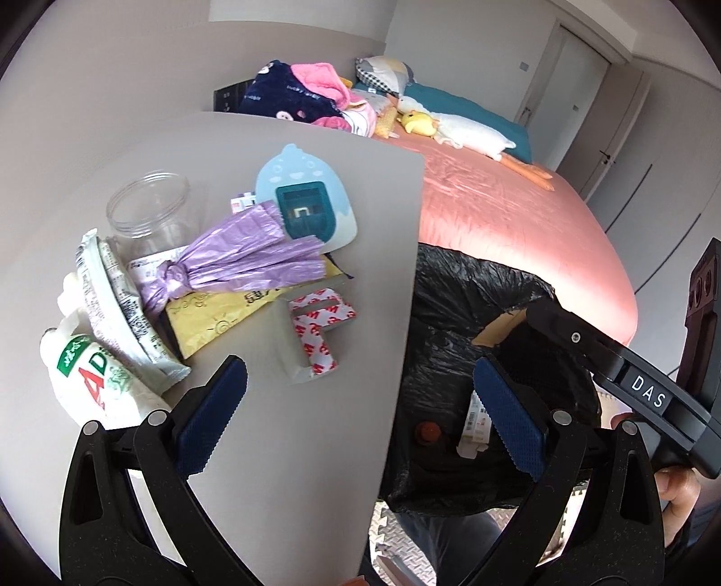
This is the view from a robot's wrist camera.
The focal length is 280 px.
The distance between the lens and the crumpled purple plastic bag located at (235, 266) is 170 millimeters.
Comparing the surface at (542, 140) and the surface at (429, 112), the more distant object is the surface at (542, 140).
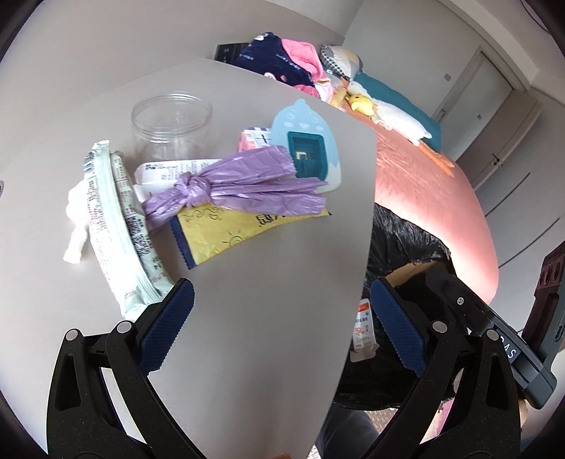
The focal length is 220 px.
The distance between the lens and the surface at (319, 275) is 188 millimeters.
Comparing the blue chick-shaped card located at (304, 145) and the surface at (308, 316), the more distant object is the blue chick-shaped card located at (304, 145).
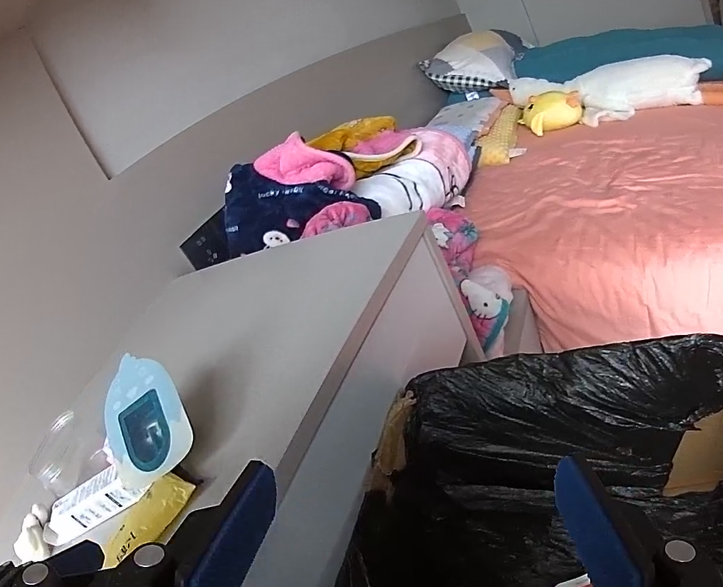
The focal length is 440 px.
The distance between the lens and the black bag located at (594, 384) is 314 millimeters.
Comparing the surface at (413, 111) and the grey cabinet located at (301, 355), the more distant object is the surface at (413, 111).
